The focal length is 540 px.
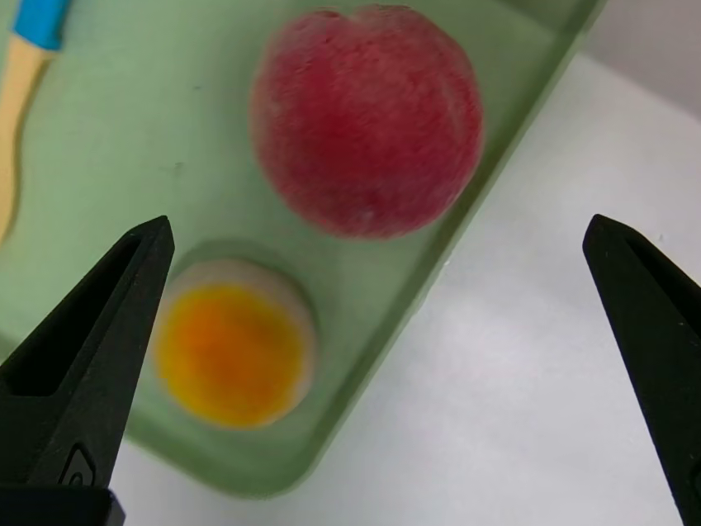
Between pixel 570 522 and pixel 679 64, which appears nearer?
pixel 679 64

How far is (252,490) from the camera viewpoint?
234mm

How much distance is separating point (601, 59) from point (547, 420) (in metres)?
0.139

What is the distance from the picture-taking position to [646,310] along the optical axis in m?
0.095

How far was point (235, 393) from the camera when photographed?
195 mm

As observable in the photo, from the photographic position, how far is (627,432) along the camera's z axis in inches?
8.56

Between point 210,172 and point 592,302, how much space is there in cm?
15.5

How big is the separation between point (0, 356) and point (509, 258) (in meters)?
0.221

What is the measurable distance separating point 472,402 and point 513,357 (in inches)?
0.98

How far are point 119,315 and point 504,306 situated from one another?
15.8cm

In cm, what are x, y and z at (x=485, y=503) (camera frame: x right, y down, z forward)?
(5.7, 10.2, 23.1)

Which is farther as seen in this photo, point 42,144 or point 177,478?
point 177,478

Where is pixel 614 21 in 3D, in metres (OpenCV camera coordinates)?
(0.091, -0.083, 0.185)

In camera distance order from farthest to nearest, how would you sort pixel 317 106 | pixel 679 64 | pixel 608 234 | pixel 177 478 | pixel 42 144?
pixel 177 478 > pixel 42 144 > pixel 679 64 > pixel 317 106 > pixel 608 234

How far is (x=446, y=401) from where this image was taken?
0.222 metres

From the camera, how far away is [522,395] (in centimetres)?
21.8

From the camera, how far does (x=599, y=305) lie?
207mm

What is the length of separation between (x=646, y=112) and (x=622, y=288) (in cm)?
11.7

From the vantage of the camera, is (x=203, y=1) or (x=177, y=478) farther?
(x=177, y=478)

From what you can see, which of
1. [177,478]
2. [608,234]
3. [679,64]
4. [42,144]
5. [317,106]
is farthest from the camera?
[177,478]

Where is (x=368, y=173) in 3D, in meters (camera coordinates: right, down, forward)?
(0.004, -0.023, 0.135)

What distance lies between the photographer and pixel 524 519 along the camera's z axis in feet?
0.756

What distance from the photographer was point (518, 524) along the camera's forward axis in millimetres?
231
